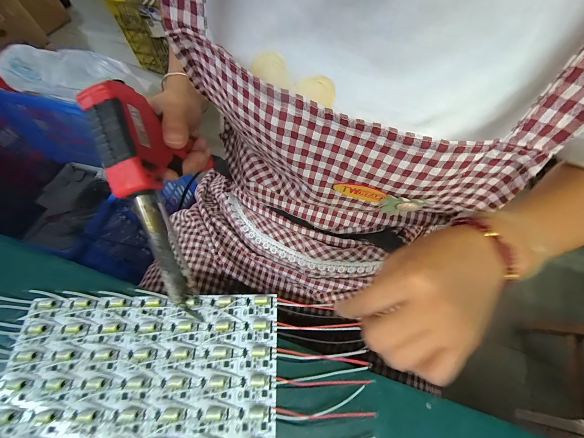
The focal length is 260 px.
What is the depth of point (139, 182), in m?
0.197
